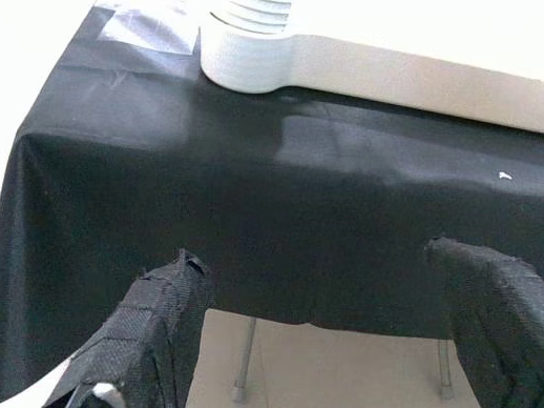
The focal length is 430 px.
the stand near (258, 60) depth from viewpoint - 23.3 cm
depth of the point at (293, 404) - 80.8 cm
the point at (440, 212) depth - 23.0 cm
